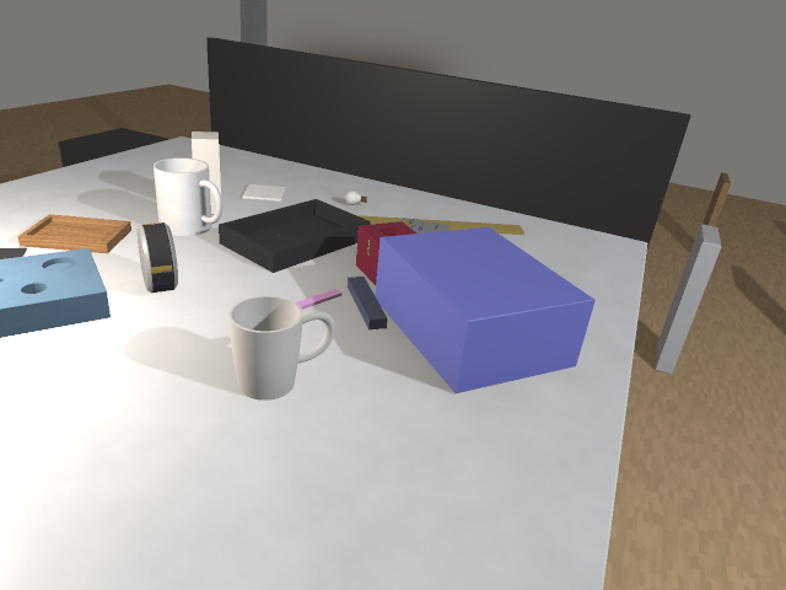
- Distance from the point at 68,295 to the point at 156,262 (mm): 99
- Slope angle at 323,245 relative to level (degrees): 90
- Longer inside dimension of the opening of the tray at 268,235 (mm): 184
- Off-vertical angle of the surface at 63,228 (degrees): 88
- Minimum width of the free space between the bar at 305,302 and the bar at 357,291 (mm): 13
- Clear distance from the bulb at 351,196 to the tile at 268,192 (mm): 116
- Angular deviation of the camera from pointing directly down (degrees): 62
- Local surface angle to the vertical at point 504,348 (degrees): 0
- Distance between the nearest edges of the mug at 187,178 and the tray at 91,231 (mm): 40
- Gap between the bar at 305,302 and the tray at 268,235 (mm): 91
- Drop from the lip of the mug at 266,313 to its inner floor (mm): 80
